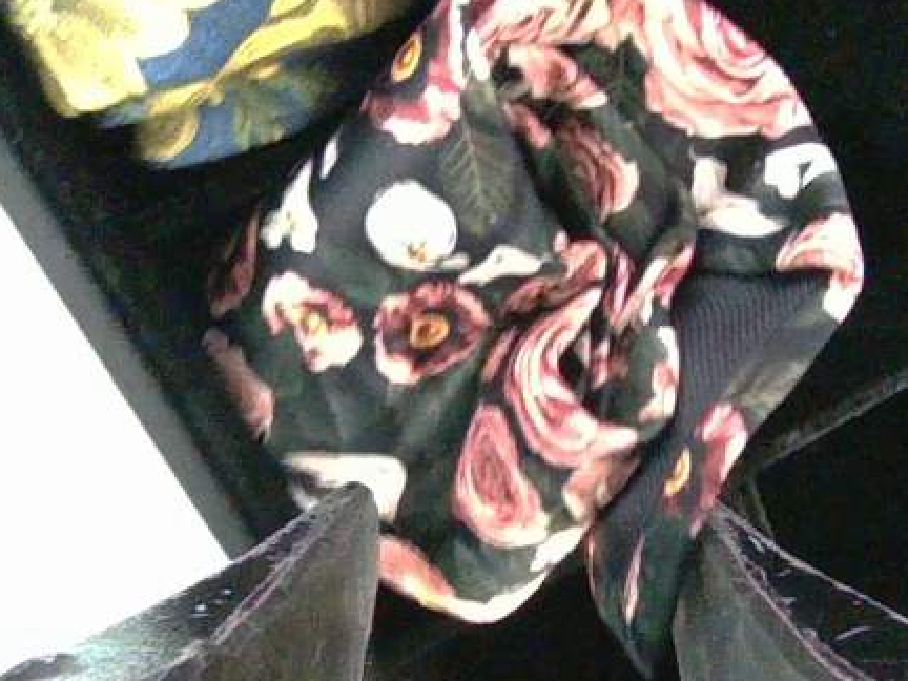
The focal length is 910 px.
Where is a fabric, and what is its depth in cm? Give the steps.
Pixel: (532, 293)
Opposite edges: (309, 158), (767, 412)
Size in pixels = √((767 − 309)² + (412 − 158)²) = 524 px
Actual size ≈ 7.2 cm
Depth = focal length × actual size ÷ size in pixels = 910 × 7.2 ÷ 524 = 12.5 cm
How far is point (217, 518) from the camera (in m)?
0.133
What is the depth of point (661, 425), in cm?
12.8
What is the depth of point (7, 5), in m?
0.111
